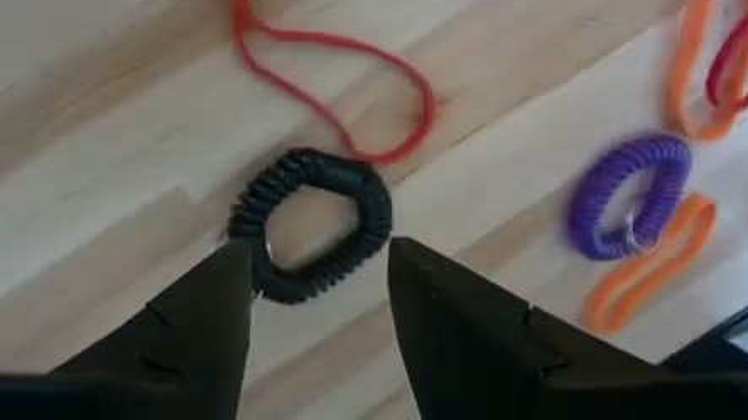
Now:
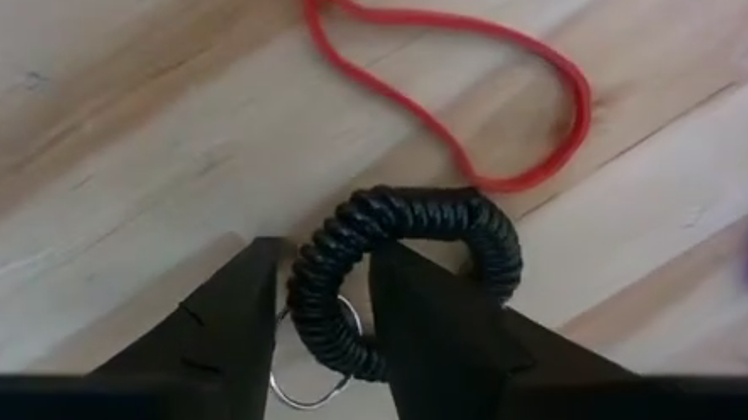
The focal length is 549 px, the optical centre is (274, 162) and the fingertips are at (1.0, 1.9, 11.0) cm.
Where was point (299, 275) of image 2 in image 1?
[237, 214]
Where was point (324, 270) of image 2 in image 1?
[255, 209]
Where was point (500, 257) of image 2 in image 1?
[379, 215]
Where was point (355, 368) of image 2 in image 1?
[272, 287]
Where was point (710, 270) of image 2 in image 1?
[534, 231]
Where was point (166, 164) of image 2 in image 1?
[135, 133]
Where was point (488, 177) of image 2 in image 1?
[366, 152]
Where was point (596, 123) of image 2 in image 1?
[441, 116]
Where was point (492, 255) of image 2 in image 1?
[373, 213]
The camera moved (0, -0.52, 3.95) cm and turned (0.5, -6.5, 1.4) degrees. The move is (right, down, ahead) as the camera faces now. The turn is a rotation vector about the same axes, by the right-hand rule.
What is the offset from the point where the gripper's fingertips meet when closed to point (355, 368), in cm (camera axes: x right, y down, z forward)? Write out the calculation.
Same point in image 1: (272, 287)
Lens distortion: small
Corrected for the turn = (272, 287) rotated by (-0.5, 6.5, -1.4) degrees = (338, 292)
Shift in y = 292 - 368 = -76 px
Pixels from centre = 292 - 162 = 130 px
Depth = (focal length * move down - pixels from centre * move ahead) / shift = (549 * (-0.52) - 130 * 3.95) / (-76) = (-285.48 - 513.5) / (-76) = -798.98 / (-76) = 10.5 cm
Right of the camera = (x - centre x) * depth / focal length = (355 - 274) * 10.5 / 549 = 1.5 cm
Down from the camera = (y - centre y) * depth / focal length = (368 - 162) * 10.5 / 549 = 3.9 cm
From the fingertips = (right, down, depth) - fingertips = (1.5, 3.9, 10.5) - (1.0, 1.9, 11.0) = (0.5, 2.0, -0.5) cm
Between the fingers? maybe
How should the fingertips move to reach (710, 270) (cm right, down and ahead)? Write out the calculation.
Same point in image 1: (534, 231)
Lens distortion: small
Corrected for the turn = (534, 231) rotated by (-0.5, 6.5, -1.4) degrees = (617, 233)
Shift in x = 617 - 710 = -93 px
Pixels from centre = 617 - 274 = 343 px
Depth = (focal length * move right - pixels from centre * move ahead) / shift = (549 * 0 - 343 * 3.95) / (-93) = (0 - 1354.85) / (-93) = -1354.85 / (-93) = 14.6 cm
Right of the camera ≈ 11.8 cm
Down from the camera ≈ 2.9 cm
From the fingertips = (right, down, depth) - fingertips = (11.8, 2.9, 14.6) - (1.0, 1.9, 11.0) = (10.8, 1.0, 3.6) cm
Between the fingers? no
